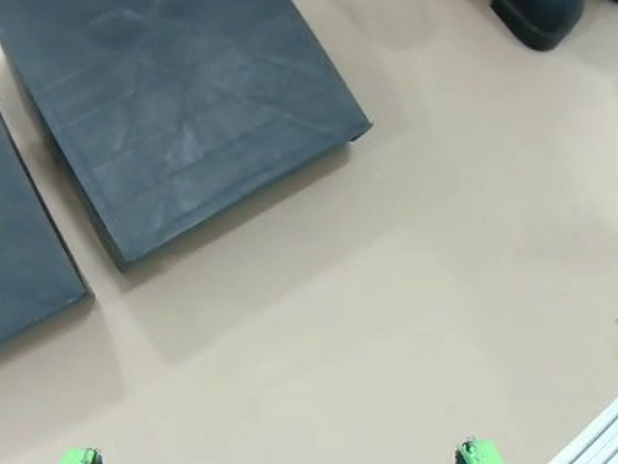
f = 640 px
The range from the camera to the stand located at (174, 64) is 0.455 m.
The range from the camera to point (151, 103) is 0.448 m.
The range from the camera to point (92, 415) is 0.443 m.
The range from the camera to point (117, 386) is 0.453 m.
